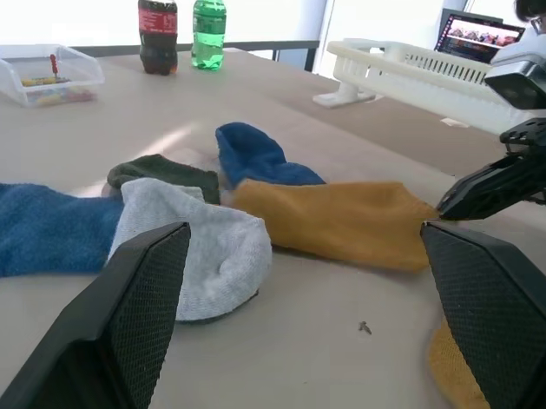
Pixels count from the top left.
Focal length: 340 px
- the point at x=194, y=269 depth value (inches): 7.7
- more remote of the point at x=56, y=240 and the point at x=215, y=155: point at x=215, y=155
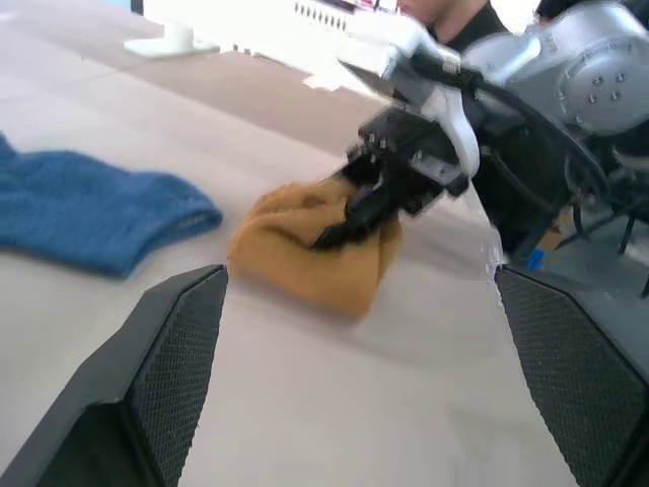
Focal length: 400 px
- the point at x=150, y=295 depth value (inches): 3.1
- more remote of the point at x=127, y=32 and the point at x=205, y=275: point at x=127, y=32
